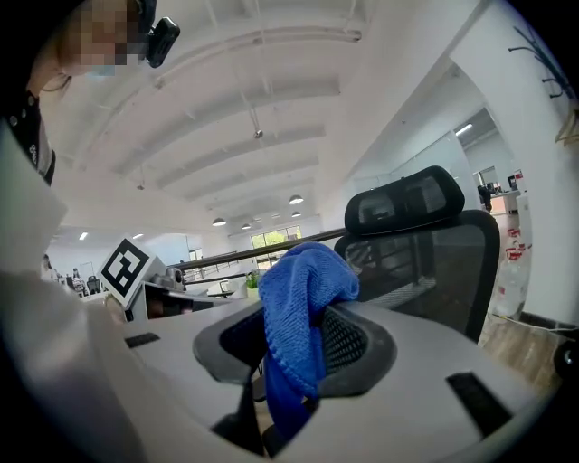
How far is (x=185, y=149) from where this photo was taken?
259.5 centimetres

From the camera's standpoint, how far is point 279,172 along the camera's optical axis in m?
4.806

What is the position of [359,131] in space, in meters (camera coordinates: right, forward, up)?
(1.158, 1.940, 1.710)

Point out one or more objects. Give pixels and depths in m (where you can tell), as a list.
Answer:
- mesh (425,263)
- cloth (298,307): 0.074 m

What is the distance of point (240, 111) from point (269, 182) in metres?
3.084

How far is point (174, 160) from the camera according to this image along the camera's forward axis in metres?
2.755

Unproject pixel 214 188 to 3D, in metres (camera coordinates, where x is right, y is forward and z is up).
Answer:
(-2.931, 4.633, 1.559)

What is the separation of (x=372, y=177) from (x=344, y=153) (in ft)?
5.609

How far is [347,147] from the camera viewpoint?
2.548m

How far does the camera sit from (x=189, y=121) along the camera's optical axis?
6.136 ft

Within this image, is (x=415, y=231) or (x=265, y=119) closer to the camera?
(x=415, y=231)

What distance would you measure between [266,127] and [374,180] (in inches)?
136.34

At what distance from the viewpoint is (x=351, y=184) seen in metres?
3.768

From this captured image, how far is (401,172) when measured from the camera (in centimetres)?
323.2

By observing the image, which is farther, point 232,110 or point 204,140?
point 204,140

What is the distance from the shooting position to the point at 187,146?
8.266 ft

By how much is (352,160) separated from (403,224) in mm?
2774

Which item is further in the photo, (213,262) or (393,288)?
(213,262)
